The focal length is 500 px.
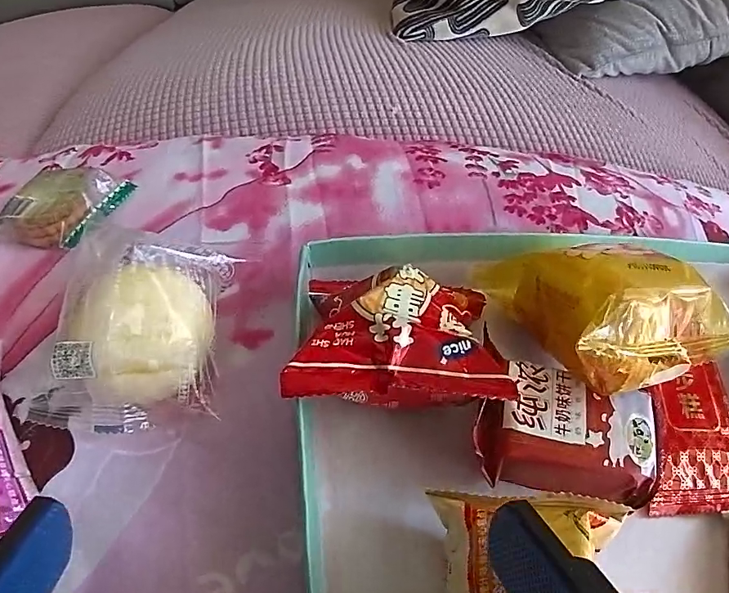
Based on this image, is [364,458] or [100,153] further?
[100,153]

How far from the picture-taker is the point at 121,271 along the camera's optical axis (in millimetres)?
165

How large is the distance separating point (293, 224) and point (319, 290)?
6.4cm

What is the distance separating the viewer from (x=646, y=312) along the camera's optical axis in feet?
0.463

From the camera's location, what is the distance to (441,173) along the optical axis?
0.293m

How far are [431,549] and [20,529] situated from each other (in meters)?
0.125

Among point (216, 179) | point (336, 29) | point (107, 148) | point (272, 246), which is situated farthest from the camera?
point (336, 29)

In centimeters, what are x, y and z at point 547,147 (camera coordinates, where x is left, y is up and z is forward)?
(-13.9, 11.1, 34.7)

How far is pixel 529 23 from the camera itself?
41.5 centimetres

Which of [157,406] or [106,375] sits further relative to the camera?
[157,406]

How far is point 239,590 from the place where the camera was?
13.8cm

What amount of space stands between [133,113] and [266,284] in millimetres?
248

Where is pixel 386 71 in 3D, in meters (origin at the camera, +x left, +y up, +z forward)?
(-0.024, 0.187, 0.391)

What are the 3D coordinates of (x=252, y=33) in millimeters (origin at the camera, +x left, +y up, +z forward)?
(102, 274, 459)

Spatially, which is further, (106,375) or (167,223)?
(167,223)

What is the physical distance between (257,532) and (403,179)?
0.207 metres

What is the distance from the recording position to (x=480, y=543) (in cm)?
12.4

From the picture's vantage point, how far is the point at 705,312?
14.4cm

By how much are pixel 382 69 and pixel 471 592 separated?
15.21 inches

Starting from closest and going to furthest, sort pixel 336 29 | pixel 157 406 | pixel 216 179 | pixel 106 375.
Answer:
pixel 106 375
pixel 157 406
pixel 216 179
pixel 336 29

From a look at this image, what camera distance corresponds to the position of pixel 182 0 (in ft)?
2.466

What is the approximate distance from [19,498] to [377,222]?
20.9 cm

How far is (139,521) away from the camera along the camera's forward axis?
0.149 meters
